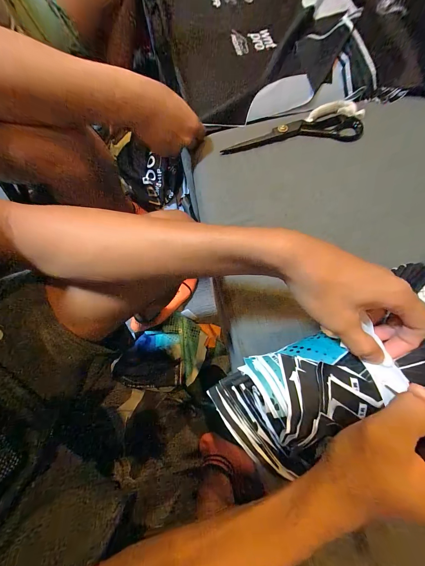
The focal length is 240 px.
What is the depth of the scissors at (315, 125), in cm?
39.6
